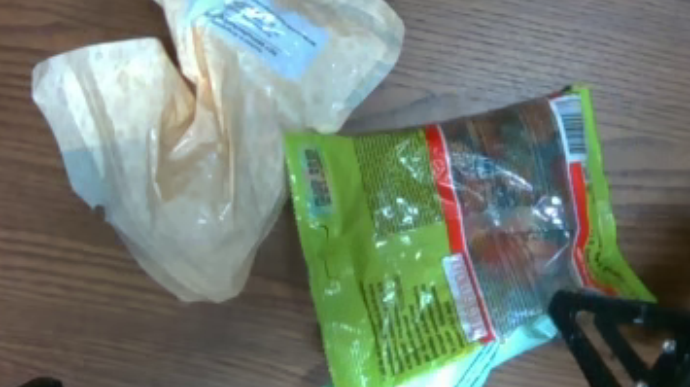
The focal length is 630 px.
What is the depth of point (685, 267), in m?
0.388
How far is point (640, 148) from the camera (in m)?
0.381
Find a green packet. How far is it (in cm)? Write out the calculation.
Location: (457, 220)
Opposite edges: (310, 270), (607, 200)
Size in pixels = sqrt((607 - 310)**2 + (270 - 200)**2) = 305 px
Physical size ~ 17.4 cm
Depth = focal length * physical size / size in pixels = 630 * 17.4 / 305 = 35.9 cm
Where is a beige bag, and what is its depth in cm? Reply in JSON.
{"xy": [288, 37], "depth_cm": 31.5}
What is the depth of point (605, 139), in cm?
38.0
